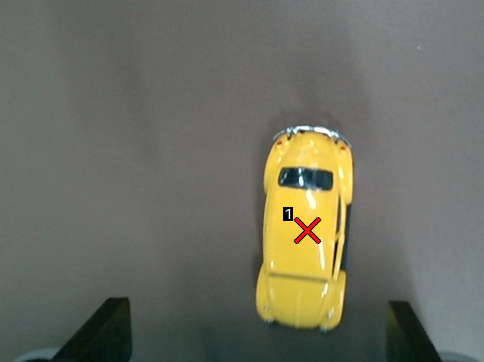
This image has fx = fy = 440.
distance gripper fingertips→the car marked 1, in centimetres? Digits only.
5.2

